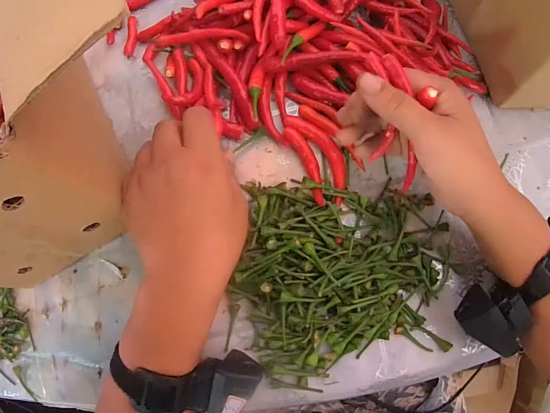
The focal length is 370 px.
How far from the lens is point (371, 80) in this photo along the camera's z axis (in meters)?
0.22

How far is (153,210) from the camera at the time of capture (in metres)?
0.23

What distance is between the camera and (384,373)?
0.27 m

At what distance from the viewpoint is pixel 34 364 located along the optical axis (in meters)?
0.28

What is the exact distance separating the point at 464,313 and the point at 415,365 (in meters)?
0.07

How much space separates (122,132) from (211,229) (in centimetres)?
15.9

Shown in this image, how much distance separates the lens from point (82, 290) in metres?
0.29

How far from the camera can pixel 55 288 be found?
0.29 m

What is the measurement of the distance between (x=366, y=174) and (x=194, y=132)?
14.6 centimetres

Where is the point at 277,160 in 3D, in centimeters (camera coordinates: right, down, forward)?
(0.3, -3.8, 30.4)

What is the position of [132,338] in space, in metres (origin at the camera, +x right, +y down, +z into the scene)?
(-0.094, 0.089, 0.222)

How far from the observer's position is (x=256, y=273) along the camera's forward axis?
0.902ft

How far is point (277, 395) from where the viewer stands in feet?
0.88

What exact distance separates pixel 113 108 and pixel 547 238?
0.39 meters

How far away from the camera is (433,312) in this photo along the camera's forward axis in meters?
0.27

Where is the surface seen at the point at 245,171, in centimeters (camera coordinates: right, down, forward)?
(-2.4, -3.0, 30.6)
